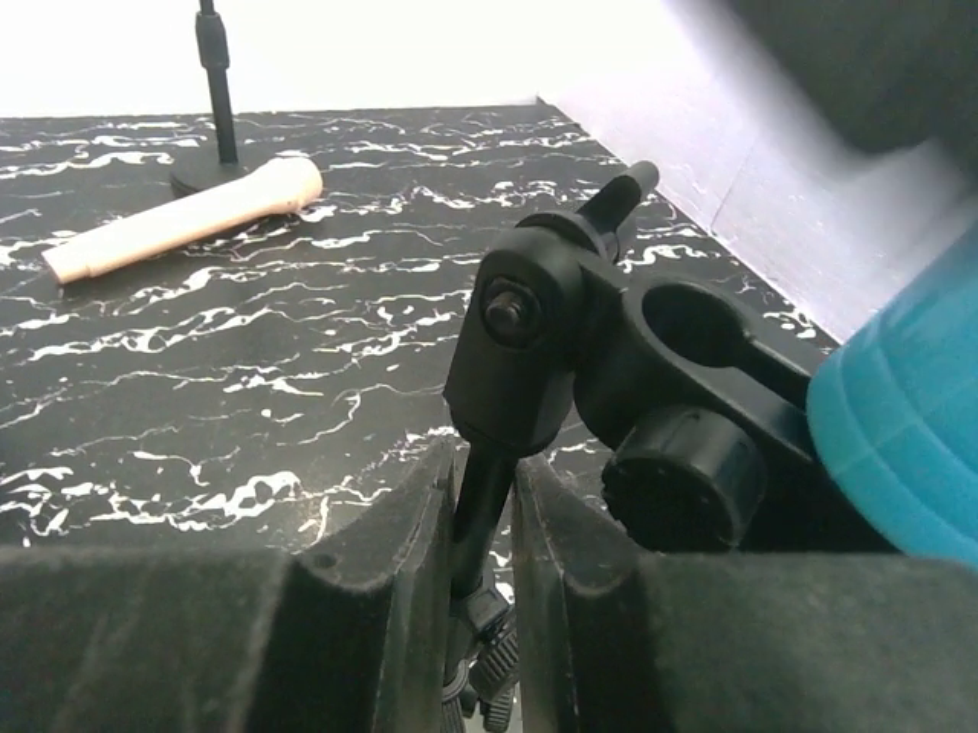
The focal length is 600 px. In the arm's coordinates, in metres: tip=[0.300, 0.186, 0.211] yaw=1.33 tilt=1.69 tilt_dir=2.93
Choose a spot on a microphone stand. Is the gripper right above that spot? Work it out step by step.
Microphone stand: pixel (527, 344)
Going straight down, the gripper lands at: (483, 452)
Gap right in the picture: about 0.000 m
Gap up in the picture: about -0.014 m, after correcting for the viewing angle (in raw pixels, the point is above the landing spot)
Picture right, in the arm's axes = (cos(yaw), sin(yaw)) = (cos(1.33), sin(1.33)) = (0.238, 0.971)
Picture up, in the arm's axes = (-sin(yaw), cos(yaw)) = (-0.971, 0.238)
Move = gap right * picture right + gap up * picture up = 0.000 * (0.238, 0.971) + (-0.014) * (-0.971, 0.238) = (0.014, -0.003) m
Target = tip + move = (0.300, 0.186) + (0.014, -0.003) = (0.314, 0.183) m
Length of the move = sqrt(0.014^2 + (-0.003)^2) = 0.014 m
Lined up (within 0.02 m)? 0.014 < 0.02, so yes
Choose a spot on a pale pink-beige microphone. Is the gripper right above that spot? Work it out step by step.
Pale pink-beige microphone: pixel (184, 217)
Going straight down, the gripper lands at: (483, 452)
Gap right in the picture: about -0.228 m
Gap up in the picture: about 0.352 m
Picture right, in the arm's axes = (cos(yaw), sin(yaw)) = (cos(1.33), sin(1.33)) = (0.238, 0.971)
Picture up, in the arm's axes = (-sin(yaw), cos(yaw)) = (-0.971, 0.238)
Move = gap right * picture right + gap up * picture up = -0.228 * (0.238, 0.971) + 0.352 * (-0.971, 0.238) = (-0.396, -0.138) m
Target = tip + move = (0.300, 0.186) + (-0.396, -0.138) = (-0.096, 0.048) m
Length of the move = sqrt((-0.396)^2 + (-0.138)^2) = 0.419 m
Lined up (within 0.02 m)? 0.419 >= 0.02, so no
